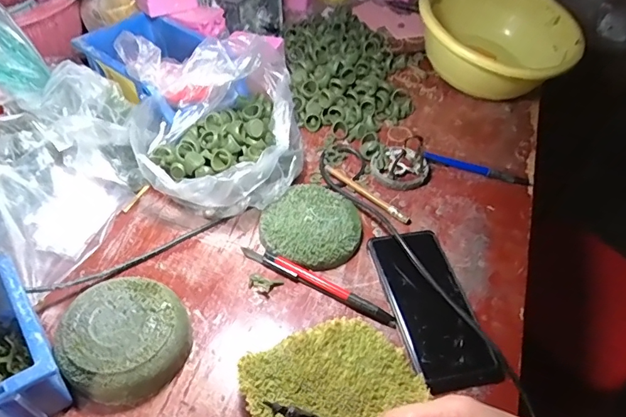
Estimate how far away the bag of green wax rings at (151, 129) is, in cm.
48.9
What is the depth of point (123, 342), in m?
0.354
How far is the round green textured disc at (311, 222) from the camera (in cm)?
46.4
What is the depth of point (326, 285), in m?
0.429
